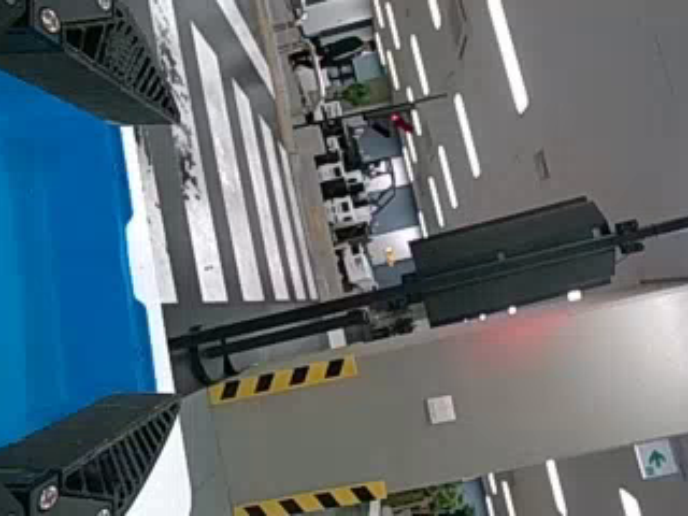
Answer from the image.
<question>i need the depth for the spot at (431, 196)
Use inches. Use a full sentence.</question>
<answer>In camera coordinates, the spot at (431, 196) has a depth of 334.0 inches.</answer>
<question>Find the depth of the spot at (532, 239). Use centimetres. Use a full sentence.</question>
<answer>The estimated depth of the spot at (532, 239) from the camera is 170.4 centimetres.</answer>
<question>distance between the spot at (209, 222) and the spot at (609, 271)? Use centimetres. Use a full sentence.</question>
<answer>The vector from the spot at (209, 222) to the spot at (609, 271) has a length of 234.0 centimetres.</answer>
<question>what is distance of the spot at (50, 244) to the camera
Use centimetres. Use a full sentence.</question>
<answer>From the viewpoint of this photo, the spot at (50, 244) is 43.8 centimetres away.</answer>
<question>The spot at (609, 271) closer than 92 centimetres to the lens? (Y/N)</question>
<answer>N</answer>
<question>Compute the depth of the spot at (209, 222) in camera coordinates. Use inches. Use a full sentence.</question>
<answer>The distance between the lens and the spot at (209, 222) is 121.6 inches.</answer>
